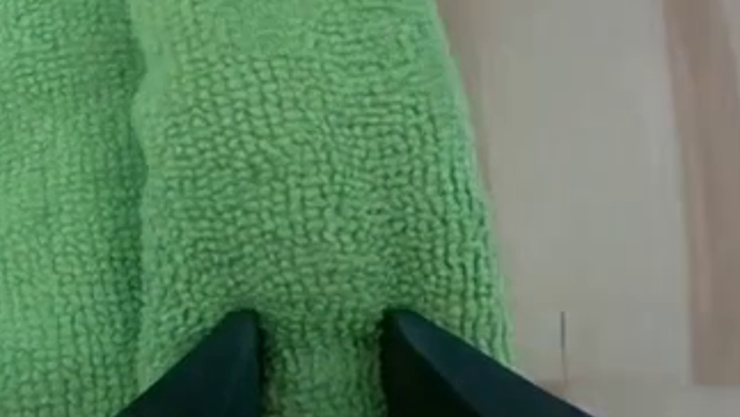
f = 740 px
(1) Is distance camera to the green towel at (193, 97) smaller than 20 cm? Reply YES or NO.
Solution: YES
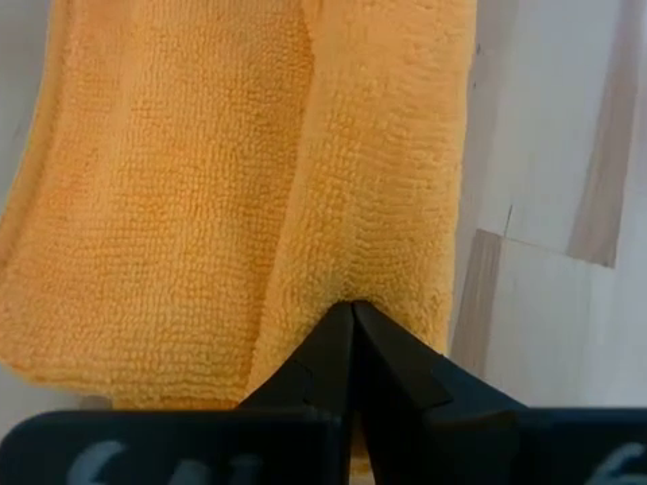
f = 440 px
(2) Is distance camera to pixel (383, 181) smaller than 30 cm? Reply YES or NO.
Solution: YES
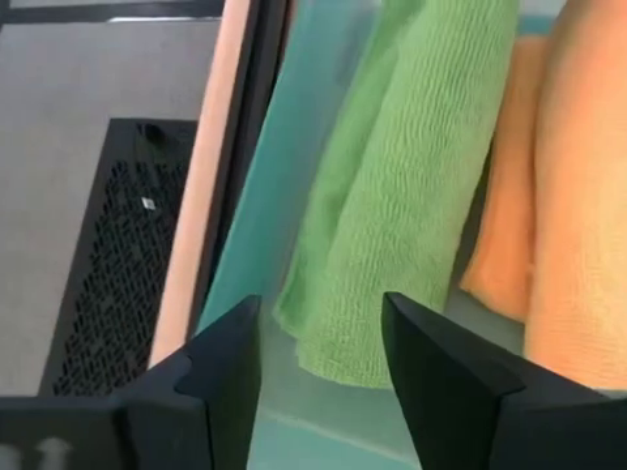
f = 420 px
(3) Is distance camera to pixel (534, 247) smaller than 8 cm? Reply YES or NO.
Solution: NO
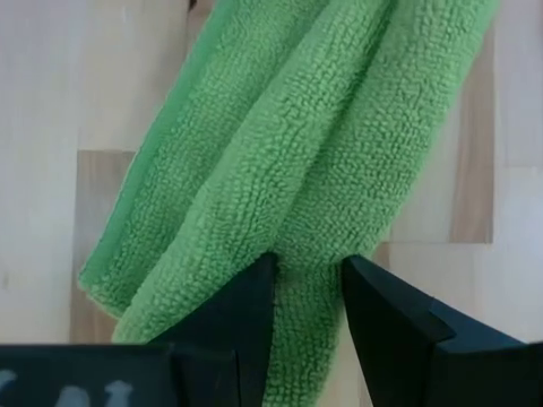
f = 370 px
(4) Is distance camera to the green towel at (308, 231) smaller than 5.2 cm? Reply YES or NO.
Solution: NO
